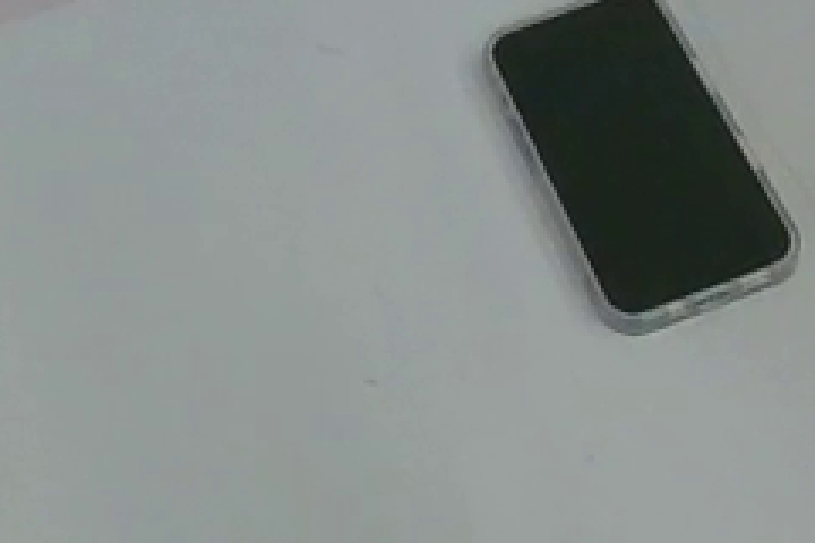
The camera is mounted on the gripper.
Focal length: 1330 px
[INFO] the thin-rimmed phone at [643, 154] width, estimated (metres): 0.073
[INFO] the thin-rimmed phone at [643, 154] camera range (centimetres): 49.6
